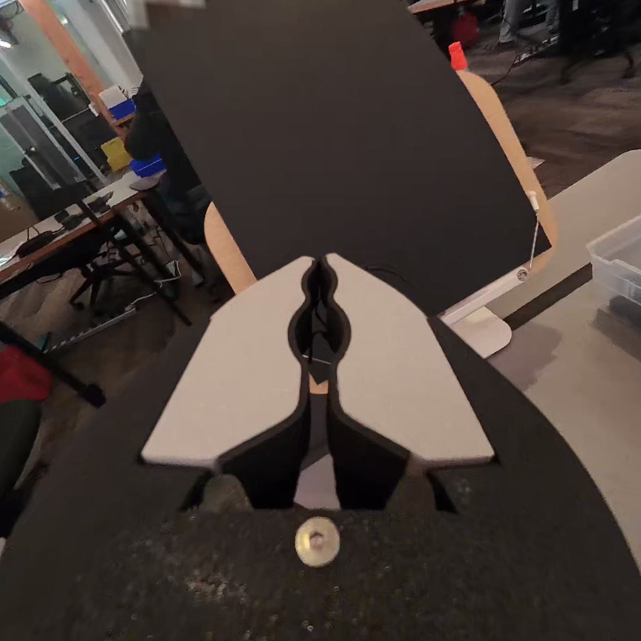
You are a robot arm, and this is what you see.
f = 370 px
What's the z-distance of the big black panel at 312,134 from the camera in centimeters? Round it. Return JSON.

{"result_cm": 36}

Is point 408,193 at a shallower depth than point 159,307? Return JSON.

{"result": true}

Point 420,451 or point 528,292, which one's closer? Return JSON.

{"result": "point 420,451"}

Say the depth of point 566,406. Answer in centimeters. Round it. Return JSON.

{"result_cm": 40}

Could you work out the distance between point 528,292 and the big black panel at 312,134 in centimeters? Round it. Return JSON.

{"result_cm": 38}

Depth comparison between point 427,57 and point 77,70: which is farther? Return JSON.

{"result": "point 77,70"}

